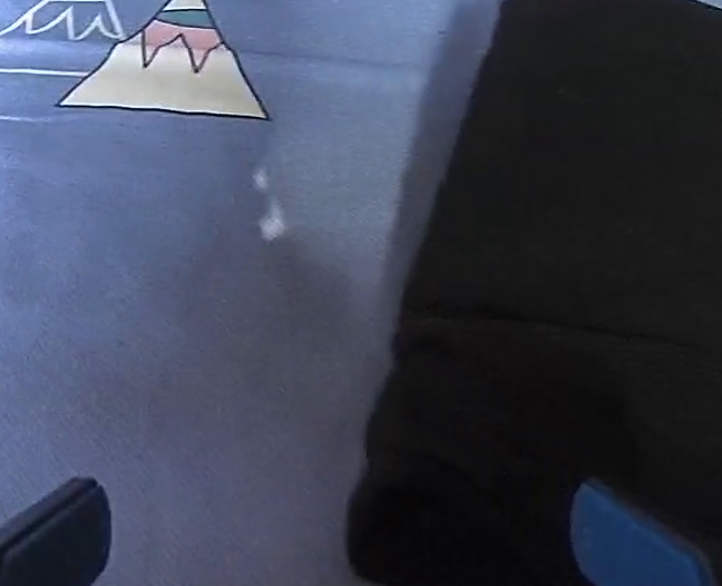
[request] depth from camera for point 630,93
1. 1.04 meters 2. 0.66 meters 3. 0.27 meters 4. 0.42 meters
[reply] 3
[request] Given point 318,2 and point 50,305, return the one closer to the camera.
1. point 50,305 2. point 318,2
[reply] 1
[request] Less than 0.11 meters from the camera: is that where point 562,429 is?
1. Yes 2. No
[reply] 2
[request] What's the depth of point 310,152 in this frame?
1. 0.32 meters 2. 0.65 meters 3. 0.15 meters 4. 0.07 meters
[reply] 1
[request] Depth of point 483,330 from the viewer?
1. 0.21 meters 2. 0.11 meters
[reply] 1
